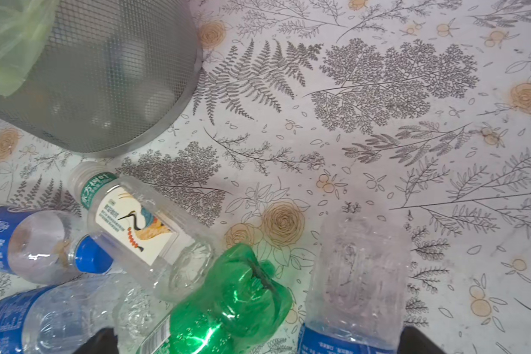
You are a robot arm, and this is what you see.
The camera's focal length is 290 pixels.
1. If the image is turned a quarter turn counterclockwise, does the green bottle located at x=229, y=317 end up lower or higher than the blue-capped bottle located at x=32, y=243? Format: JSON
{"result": "higher"}
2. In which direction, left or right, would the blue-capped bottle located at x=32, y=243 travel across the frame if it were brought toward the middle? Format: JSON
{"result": "right"}
